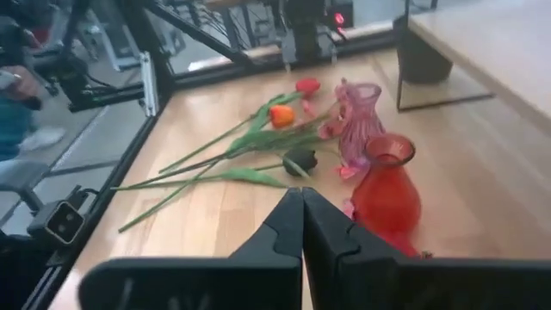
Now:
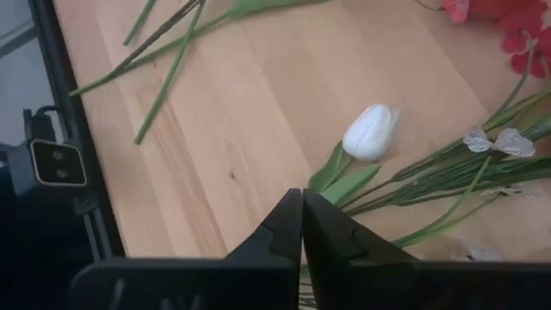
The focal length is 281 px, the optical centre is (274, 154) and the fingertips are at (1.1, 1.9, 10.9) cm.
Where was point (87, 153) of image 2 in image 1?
[88, 227]
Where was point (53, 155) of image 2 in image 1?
[67, 215]
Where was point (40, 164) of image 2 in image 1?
[55, 216]
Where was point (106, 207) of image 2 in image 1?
[65, 269]
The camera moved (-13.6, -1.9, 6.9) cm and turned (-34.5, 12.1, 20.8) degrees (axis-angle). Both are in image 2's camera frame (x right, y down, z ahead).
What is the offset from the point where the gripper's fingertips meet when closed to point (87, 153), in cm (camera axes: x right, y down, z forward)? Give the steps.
Same point in image 1: (88, 227)
Lens distortion: small
Without the rotation = (88, 227) rotated by (34.5, -12.1, -20.8) degrees = (14, 137)
Disparity in x = 14 - 87 = -73 px
Pixels from centre = 14 - 274 = -260 px
Depth = (focal length * move right - pixels from centre * move ahead) / disparity = (281 * (-13.6) - (-260) * 6.9) / (-73) = (-3821.6 - (-1794)) / (-73) = -2027.6 / (-73) = 27.8 cm
Right of the camera ≈ -18.7 cm
Down from the camera ≈ 0.0 cm
Offset = (right, down, depth) - fingertips = (-18.7, 0.0, 27.8) - (1.1, 1.9, 10.9) = (-19.8, -1.9, 16.9) cm
Between the fingers? no
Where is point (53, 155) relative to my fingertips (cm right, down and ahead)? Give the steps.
Same point in image 1: (67, 215)
Lens distortion: small
Without the rotation = (67, 215) rotated by (34.5, -12.1, -20.8) degrees = (-22, 135)
Disparity in x = -22 - 53 = -75 px
Pixels from centre = -22 - 274 = -296 px
Depth = (focal length * move right - pixels from centre * move ahead) / disparity = (281 * (-13.6) - (-296) * 6.9) / (-75) = (-3821.6 - (-2042.4)) / (-75) = -1779.2 / (-75) = 23.7 cm
Right of the camera ≈ -18.8 cm
Down from the camera ≈ 0.1 cm
Offset = (right, down, depth) - fingertips = (-18.8, 0.1, 23.7) - (1.1, 1.9, 10.9) = (-19.9, -1.8, 12.8) cm
Between the fingers? no
